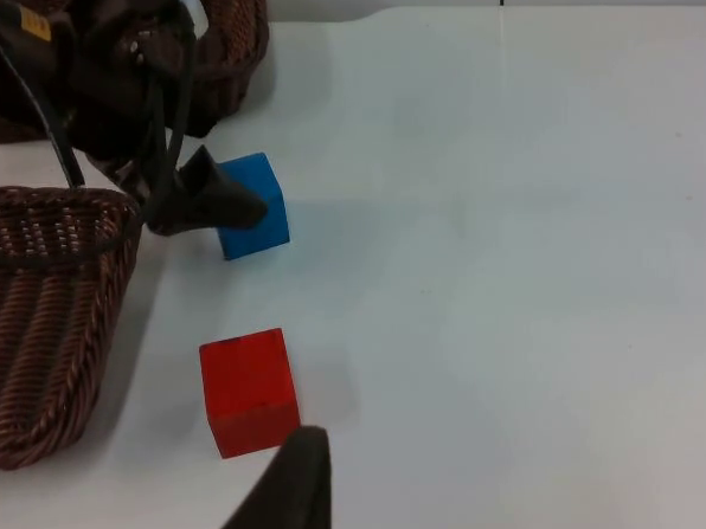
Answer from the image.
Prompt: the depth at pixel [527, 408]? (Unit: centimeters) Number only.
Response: 42.9

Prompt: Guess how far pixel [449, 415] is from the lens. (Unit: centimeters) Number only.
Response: 42.8

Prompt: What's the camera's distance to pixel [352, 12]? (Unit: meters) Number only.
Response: 0.742

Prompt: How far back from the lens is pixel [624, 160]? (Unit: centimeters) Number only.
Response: 56.9

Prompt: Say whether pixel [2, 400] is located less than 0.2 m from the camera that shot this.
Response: No

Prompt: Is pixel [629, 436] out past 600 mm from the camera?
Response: No

